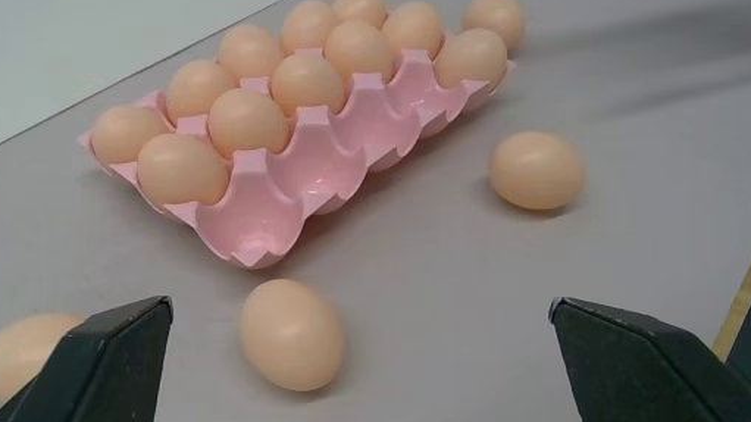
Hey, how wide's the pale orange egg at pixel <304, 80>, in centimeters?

3.9cm

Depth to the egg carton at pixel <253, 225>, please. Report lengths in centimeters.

27.4cm

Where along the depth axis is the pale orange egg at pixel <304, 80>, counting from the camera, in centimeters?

30.3cm

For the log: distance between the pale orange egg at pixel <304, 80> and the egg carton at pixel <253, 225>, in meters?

0.088m

